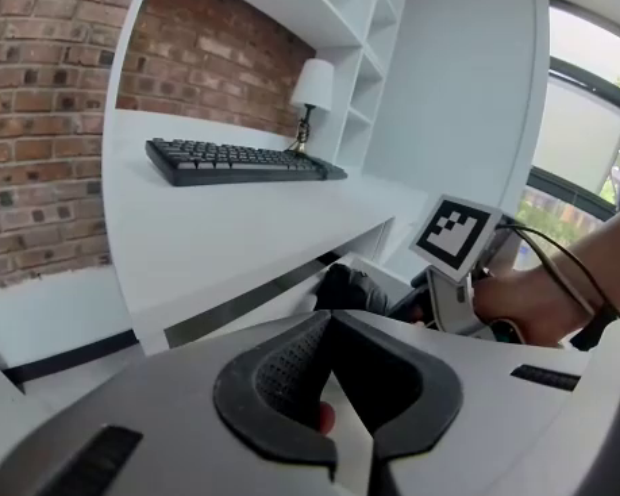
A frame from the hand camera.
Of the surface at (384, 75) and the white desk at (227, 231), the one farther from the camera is the surface at (384, 75).
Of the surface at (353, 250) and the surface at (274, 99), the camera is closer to the surface at (353, 250).
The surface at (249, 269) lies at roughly 11.8 centimetres from the camera.
